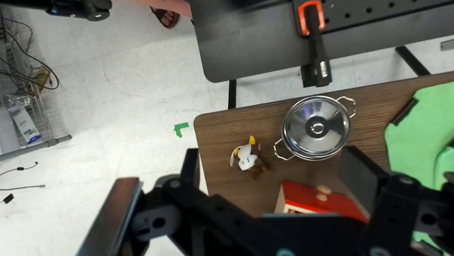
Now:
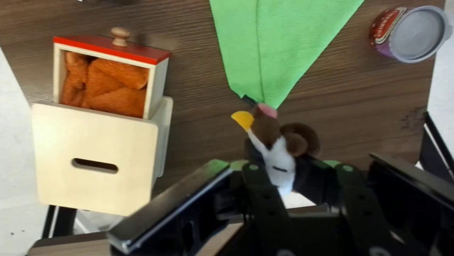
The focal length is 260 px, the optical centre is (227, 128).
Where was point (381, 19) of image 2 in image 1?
out of view
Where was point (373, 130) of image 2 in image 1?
out of view
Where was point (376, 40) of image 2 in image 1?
out of view
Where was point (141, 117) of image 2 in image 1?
out of view
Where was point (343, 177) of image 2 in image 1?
on the gripper
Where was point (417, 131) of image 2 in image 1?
out of view
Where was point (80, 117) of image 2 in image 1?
out of view
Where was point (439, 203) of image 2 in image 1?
on the gripper
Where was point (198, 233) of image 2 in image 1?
on the gripper
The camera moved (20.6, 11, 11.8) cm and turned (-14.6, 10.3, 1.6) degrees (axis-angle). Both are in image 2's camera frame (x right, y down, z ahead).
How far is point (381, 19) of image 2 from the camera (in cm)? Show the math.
Same point in image 1: out of view, so can't triangulate
Depth by eye ≈ 34.9 cm
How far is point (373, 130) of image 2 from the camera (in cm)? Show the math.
Same point in image 1: out of view, so can't triangulate
Depth by eye ≈ 43.6 cm
